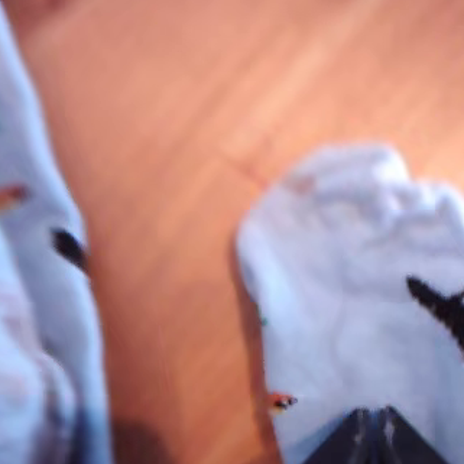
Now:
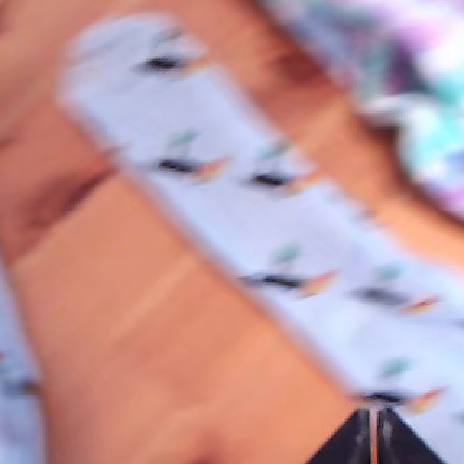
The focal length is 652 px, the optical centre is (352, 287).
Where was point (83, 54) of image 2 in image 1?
out of view
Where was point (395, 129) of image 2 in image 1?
out of view
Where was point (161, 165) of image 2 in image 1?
out of view
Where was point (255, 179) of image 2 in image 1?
out of view
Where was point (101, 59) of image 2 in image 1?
out of view
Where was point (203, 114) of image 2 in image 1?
out of view
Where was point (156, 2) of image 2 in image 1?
out of view
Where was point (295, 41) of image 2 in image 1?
out of view
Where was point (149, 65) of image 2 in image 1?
out of view
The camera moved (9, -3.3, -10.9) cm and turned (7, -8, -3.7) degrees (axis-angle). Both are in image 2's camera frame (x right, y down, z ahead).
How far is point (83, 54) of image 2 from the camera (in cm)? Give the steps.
Same point in image 1: out of view, so can't triangulate
Depth ≈ 28.6 cm
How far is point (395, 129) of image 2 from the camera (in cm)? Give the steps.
Same point in image 1: out of view, so can't triangulate
Depth ≈ 28.3 cm
